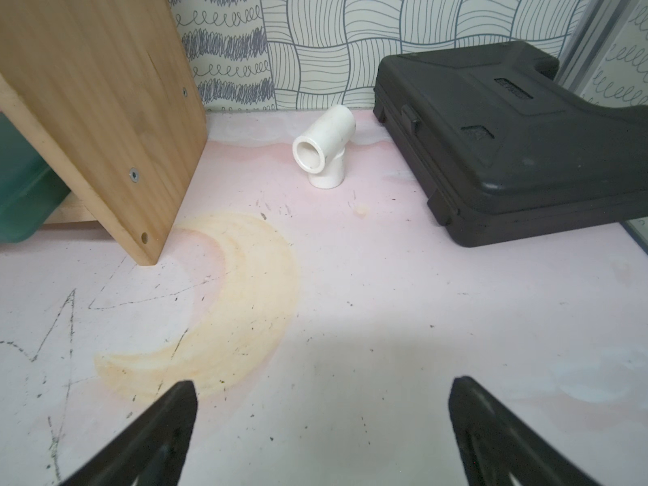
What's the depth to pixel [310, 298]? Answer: It's about 7.9 inches away.
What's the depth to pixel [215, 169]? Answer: It's about 11.8 inches away.
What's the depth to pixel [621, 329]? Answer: It's about 7.2 inches away.
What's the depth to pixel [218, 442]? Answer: It's about 5.9 inches away.
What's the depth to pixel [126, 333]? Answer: It's about 7.4 inches away.
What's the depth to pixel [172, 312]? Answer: It's about 7.7 inches away.
